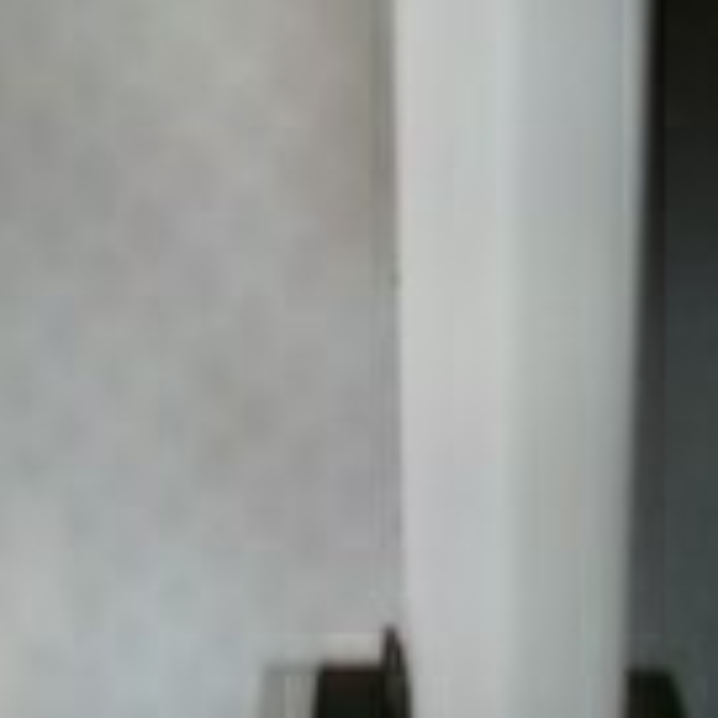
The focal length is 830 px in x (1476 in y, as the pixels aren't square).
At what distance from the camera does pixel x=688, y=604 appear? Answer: It's about 116 mm away.
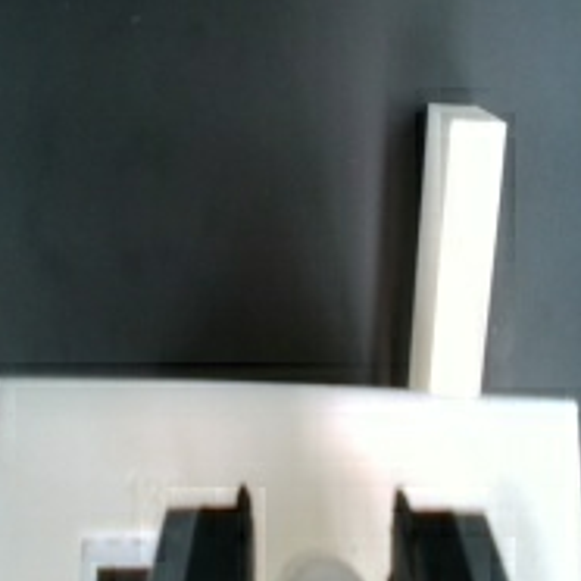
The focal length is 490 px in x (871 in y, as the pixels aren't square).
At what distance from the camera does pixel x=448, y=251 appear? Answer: It's about 191 mm away.
